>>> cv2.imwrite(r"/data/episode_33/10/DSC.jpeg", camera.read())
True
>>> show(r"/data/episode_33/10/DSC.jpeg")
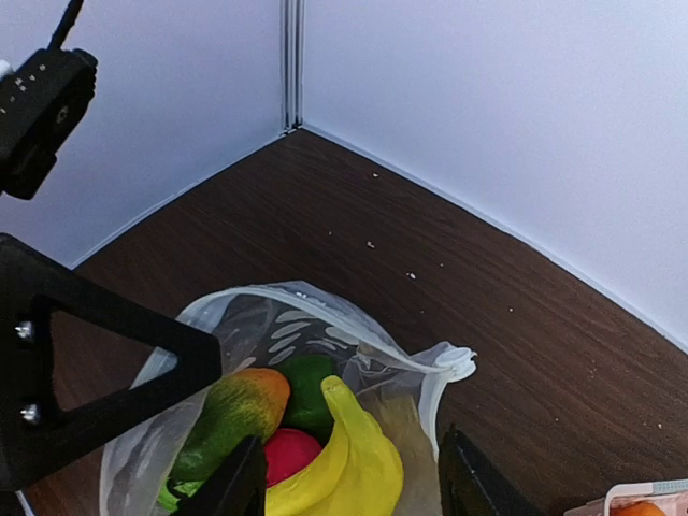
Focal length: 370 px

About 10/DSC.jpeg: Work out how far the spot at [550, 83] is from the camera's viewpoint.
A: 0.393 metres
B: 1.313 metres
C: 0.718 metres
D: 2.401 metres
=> A
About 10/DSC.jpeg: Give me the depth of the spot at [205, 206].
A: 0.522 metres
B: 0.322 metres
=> A
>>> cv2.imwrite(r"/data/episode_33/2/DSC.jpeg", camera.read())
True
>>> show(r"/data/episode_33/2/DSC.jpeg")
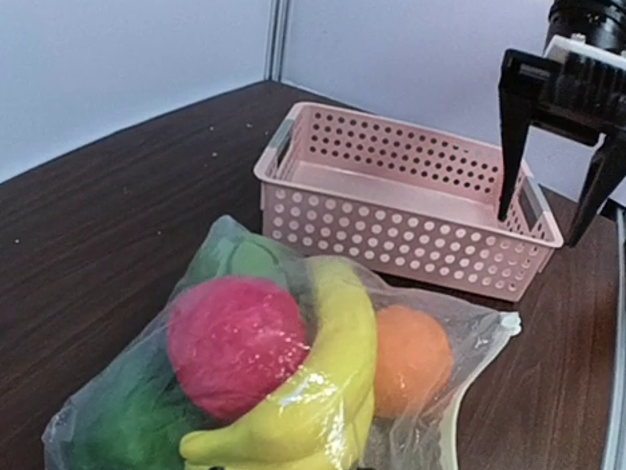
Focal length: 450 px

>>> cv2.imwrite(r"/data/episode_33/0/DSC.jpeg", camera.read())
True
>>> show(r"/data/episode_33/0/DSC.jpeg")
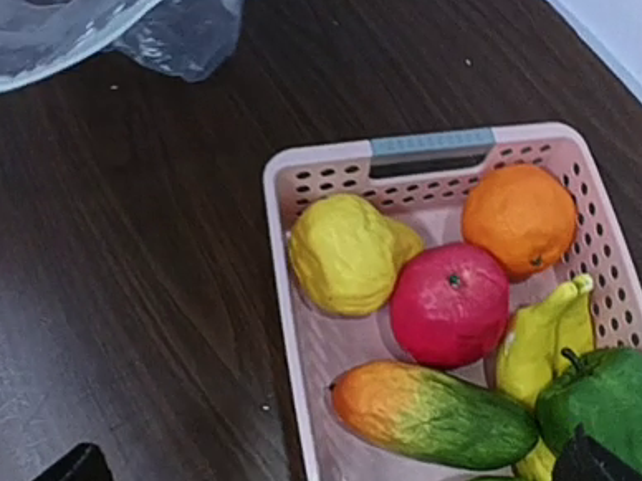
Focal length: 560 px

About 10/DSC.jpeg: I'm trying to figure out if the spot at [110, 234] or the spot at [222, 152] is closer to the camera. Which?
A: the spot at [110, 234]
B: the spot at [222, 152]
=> A
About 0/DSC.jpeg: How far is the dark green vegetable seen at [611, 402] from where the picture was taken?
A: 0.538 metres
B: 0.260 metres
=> B
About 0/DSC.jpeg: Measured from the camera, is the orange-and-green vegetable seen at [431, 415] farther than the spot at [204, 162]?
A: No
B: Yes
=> A
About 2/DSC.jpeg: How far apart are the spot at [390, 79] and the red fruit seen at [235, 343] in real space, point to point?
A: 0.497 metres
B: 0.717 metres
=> B
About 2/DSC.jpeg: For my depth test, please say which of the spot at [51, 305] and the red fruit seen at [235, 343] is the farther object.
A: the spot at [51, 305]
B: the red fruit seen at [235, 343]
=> A
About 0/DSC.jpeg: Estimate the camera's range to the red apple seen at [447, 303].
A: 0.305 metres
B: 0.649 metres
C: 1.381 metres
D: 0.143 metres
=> A
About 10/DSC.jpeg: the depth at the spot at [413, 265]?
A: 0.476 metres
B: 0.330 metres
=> A
